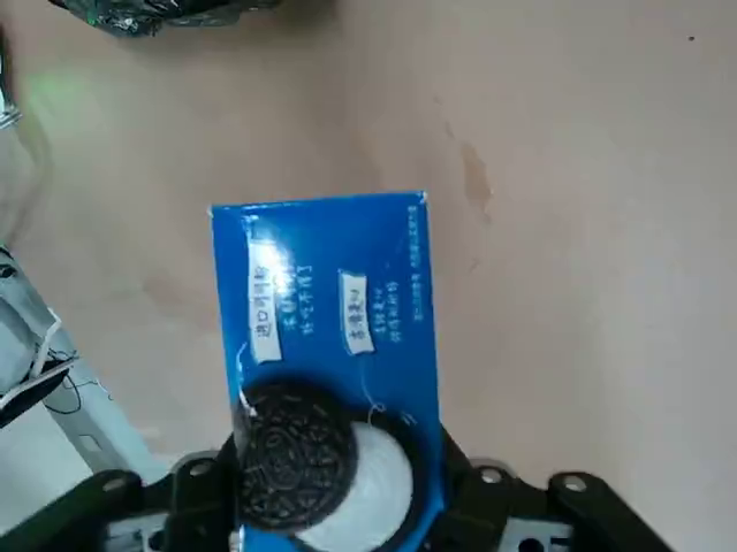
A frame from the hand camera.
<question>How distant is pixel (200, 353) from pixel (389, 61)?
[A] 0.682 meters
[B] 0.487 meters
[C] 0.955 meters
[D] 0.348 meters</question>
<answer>B</answer>
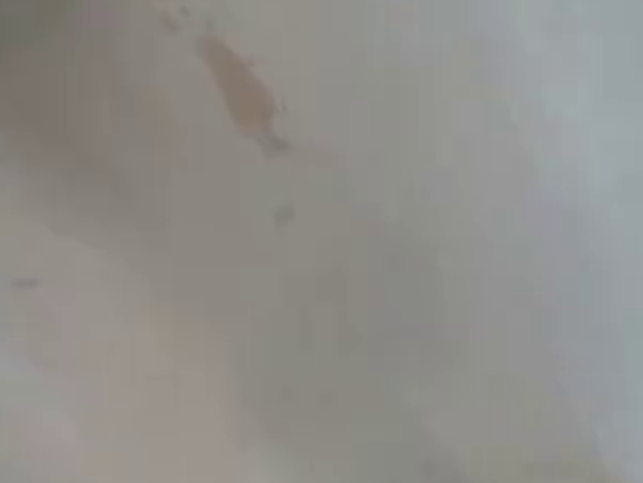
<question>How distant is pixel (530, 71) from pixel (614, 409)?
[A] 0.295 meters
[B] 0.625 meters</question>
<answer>A</answer>
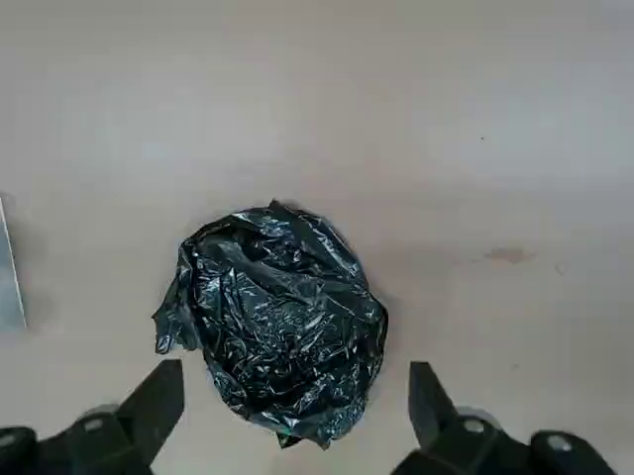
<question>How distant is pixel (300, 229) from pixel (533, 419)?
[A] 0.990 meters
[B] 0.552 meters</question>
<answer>B</answer>
